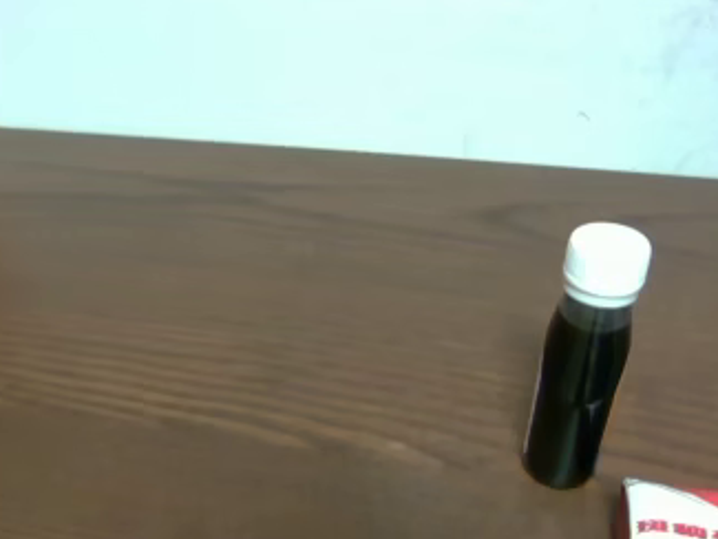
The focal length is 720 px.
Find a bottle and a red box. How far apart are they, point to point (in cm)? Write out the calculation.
Bottle: at (608, 248), depth ≈ 25.3 cm
Red box: at (697, 533), depth ≈ 25.7 cm
Difference in the image plane ≈ 10.7 cm
Depth difference = 25.7 - 25.3 = 0.4 cm
Straight-line distance = √(difference in the image plane² + depth difference²) = √(10.7² + 0.4²) = 10.7 cm
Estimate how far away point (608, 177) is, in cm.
56.4
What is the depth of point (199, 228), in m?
0.51
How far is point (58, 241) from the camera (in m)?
0.50
